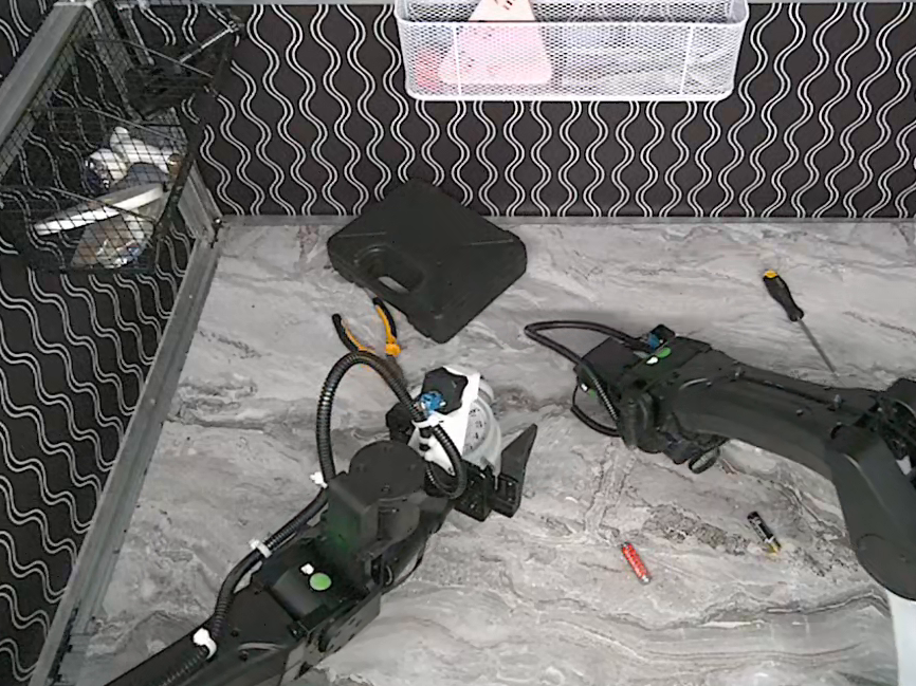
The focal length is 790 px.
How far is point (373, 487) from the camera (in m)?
0.583
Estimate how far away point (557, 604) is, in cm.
86.9
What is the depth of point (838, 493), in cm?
53.7
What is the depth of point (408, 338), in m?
1.087
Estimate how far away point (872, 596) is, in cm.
87.4
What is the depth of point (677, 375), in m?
0.690
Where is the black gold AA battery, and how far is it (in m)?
(771, 543), 0.901 m
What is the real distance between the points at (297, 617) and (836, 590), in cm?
59.8
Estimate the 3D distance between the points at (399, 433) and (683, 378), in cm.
26.2
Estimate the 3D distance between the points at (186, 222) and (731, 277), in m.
0.844
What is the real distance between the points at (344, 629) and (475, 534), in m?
0.341
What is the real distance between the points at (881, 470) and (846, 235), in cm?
77.3
